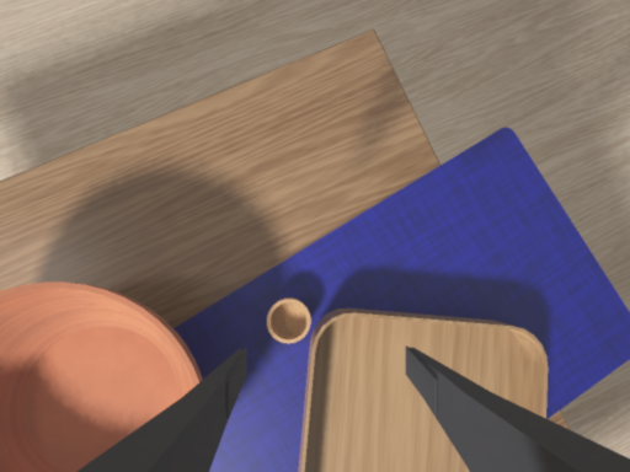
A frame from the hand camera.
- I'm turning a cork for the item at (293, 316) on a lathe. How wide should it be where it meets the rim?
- 25 millimetres.
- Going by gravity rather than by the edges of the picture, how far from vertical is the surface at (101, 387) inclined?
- 90 deg.
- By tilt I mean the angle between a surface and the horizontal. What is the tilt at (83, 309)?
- 53 deg.
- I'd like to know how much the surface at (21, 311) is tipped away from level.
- 62 deg.
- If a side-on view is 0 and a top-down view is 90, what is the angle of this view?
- 84 deg.
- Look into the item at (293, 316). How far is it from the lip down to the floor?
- 12 millimetres.
